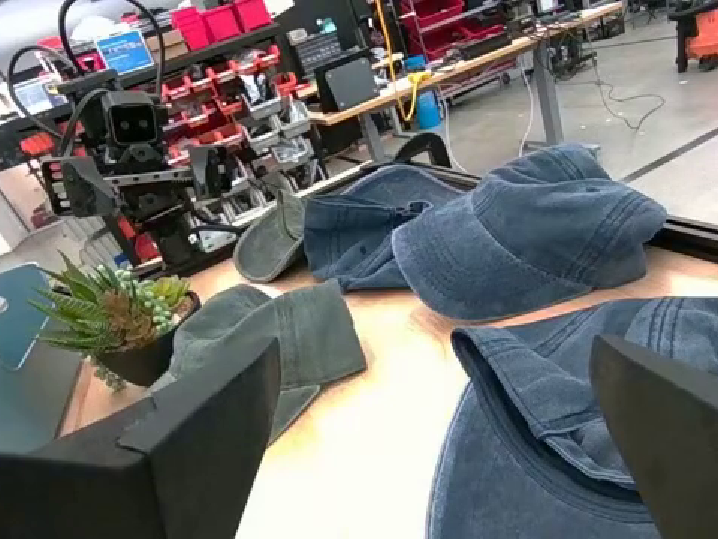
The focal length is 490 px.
The distance from the camera to point (x=192, y=87) is 7 ft.
Point (x=302, y=142) is at a depth of 8 ft.
In camera coordinates, point (x=545, y=111) has a depth of 10 ft.
Between point (x=11, y=183) and point (x=302, y=142), the distance is 15 ft.
The distance between the camera and point (x=694, y=36) comes out to 12 ft.
In this image, the depth of point (x=11, y=183) is roughly 18 ft.
Looking through the camera, point (x=649, y=35) is about 17 ft away.
The Euclidean distance from point (x=694, y=36) to point (x=649, y=35) measures 6 ft.
